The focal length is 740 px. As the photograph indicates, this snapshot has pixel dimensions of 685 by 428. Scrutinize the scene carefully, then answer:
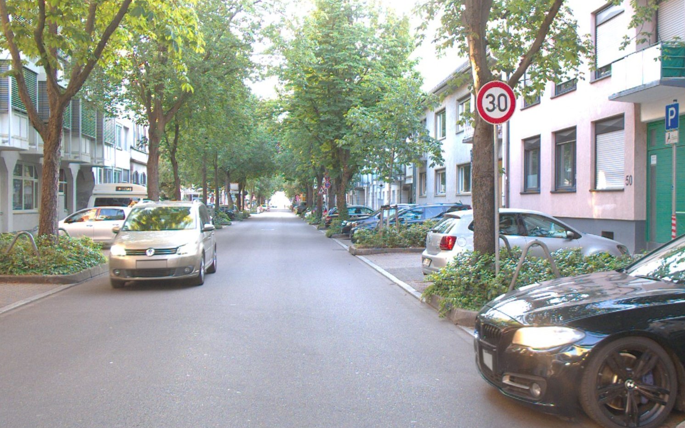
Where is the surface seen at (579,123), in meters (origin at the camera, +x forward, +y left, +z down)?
(22.40, -7.21, -2.62)

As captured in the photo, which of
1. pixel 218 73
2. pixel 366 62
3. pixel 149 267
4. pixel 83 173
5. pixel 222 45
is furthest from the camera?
pixel 83 173

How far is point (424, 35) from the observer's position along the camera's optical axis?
1288cm

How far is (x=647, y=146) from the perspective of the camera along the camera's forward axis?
61.7ft

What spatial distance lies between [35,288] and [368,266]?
8.26 m

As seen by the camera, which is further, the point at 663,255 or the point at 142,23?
the point at 142,23

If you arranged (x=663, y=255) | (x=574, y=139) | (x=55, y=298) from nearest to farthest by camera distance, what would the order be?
(x=663, y=255) → (x=55, y=298) → (x=574, y=139)

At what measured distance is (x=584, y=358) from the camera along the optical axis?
5.00 meters

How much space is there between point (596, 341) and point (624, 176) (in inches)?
631

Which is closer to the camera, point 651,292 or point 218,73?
point 651,292

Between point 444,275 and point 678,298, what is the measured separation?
6.03 metres

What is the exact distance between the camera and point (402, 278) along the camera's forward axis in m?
16.0

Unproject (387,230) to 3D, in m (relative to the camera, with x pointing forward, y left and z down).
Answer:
(24.05, -1.46, 0.49)

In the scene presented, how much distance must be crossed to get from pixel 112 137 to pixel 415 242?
961 inches

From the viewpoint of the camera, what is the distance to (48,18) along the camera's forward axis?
48.3ft

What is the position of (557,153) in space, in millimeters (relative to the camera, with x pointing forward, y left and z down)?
(24630, -7198, -1937)

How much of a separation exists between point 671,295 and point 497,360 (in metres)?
1.35

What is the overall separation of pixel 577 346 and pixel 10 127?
2588cm

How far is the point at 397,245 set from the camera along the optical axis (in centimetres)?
2406

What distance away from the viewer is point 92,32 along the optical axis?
17189 millimetres

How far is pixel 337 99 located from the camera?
118ft

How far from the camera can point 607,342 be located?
16.5ft

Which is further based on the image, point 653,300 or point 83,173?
point 83,173
